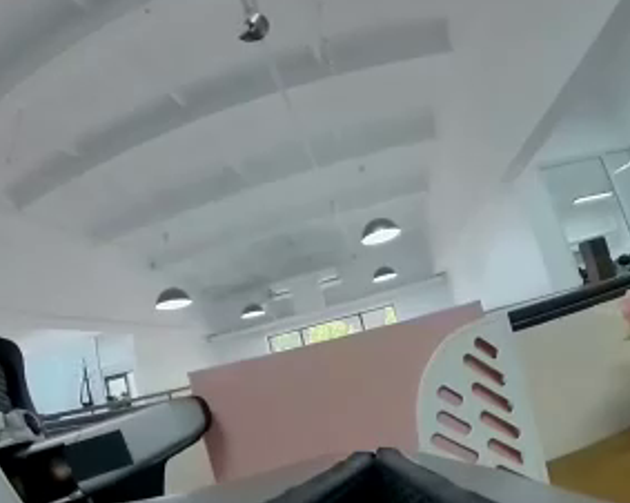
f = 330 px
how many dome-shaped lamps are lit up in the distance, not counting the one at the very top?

four

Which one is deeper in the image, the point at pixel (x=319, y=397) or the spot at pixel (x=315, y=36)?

The spot at pixel (x=315, y=36)

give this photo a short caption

tilted view up at a white office ceiling

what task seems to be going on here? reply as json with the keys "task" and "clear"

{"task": "can't tell, the camera is mostly facing the ceiling and a pink panel", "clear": false}

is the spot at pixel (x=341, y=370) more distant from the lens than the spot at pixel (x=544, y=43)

No

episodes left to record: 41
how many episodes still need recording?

41 episodes

